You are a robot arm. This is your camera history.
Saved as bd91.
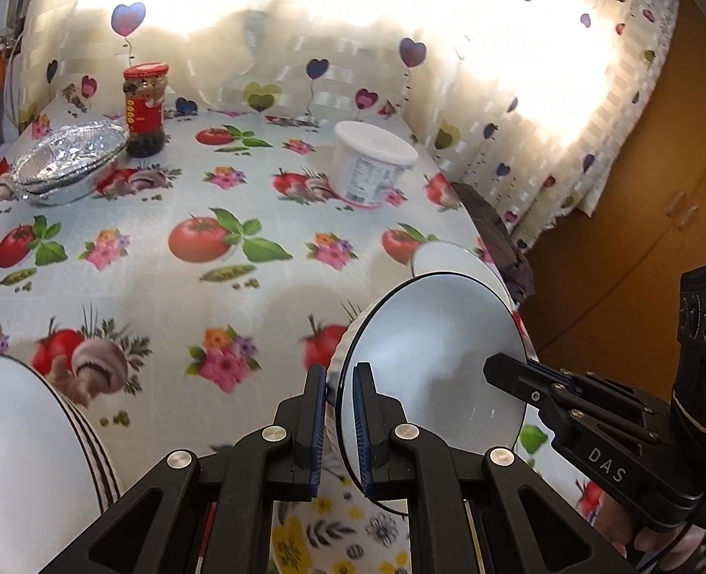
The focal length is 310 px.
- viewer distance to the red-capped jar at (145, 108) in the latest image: 289 mm.
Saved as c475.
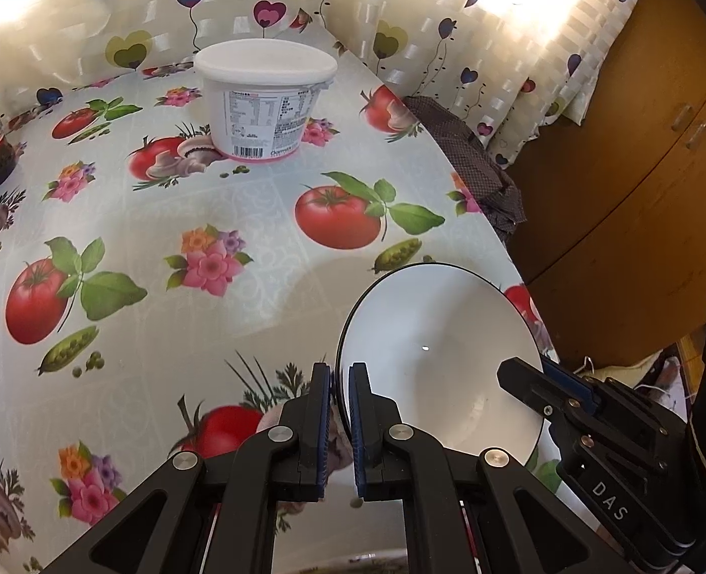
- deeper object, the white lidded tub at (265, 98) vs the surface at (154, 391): The white lidded tub at (265, 98).
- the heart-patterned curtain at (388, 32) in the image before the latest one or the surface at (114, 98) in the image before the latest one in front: The surface at (114, 98) in the image before the latest one.
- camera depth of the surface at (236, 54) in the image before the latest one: 396 mm.
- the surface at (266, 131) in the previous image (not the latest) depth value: 489 mm.
